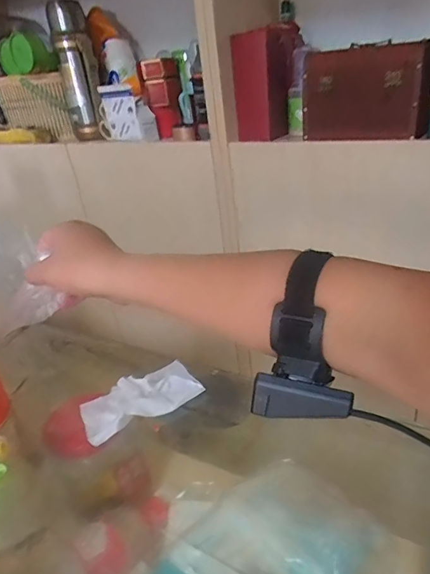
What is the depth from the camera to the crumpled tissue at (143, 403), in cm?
44.6
